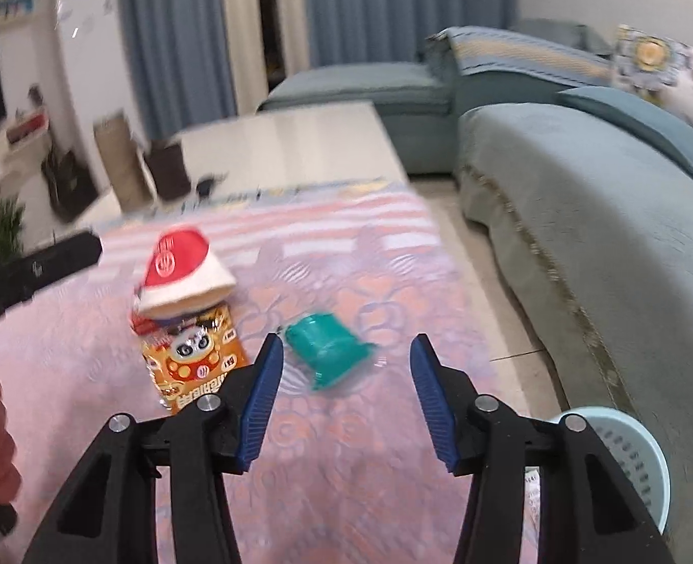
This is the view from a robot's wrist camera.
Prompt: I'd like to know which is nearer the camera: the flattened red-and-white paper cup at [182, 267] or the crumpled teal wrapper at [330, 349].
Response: The crumpled teal wrapper, it seems.

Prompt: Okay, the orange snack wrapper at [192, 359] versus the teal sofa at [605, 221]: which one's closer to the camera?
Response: The nearer one is the orange snack wrapper.

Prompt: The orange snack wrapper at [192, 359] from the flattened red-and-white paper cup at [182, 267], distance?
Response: Close to 7.9 centimeters.

